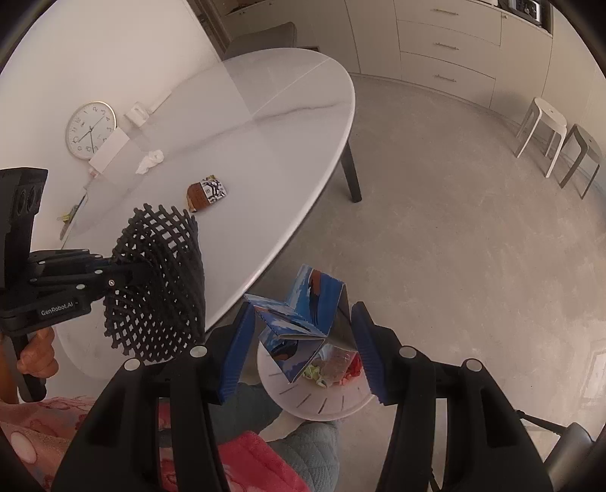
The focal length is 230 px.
Query: Please tell me the depth of pixel (439, 216) as seen from the camera. Give it in mm. No need to be exact. Write numbers in words.
Result: Nine hundred seventy-seven millimetres
Query: What's the depth of the crumpled white tissue located at (150, 160) in this frame in mm? No need to be exact. Write numbers in words.
Result: Four hundred forty-three millimetres
Query: dist the folded blue printed cardboard carton located at (303, 322) to the crumpled white tissue located at (150, 160) in mm? No need to be exact. Write numbers in words.
Result: Five hundred forty-four millimetres
Query: Tell me how far into the scene the white slotted waste bin located at (322, 394) sits, measured from the camera. Give it in mm. No need to be exact. Write numbers in words.
Result: Four hundred ninety millimetres
Query: How far back from the lens is the orange-and-black snack wrapper located at (206, 192) in mm? No need to be exact. Write numbers in words.
Result: Three hundred twenty millimetres
Query: What's farther from the viewpoint: pixel (394, 156) or the pale grey floor located at (455, 212)?
Result: Pixel (394, 156)
Query: nearer the camera? the white marble-patterned oval table located at (288, 125) or pixel (325, 376)
Result: The white marble-patterned oval table located at (288, 125)
Query: What's the straight distance from the white slotted waste bin located at (322, 394) over to the white marble-patterned oval table located at (288, 125) in mm? No need to be exact. Write numbers in words.
Result: Five hundred eighty-six millimetres
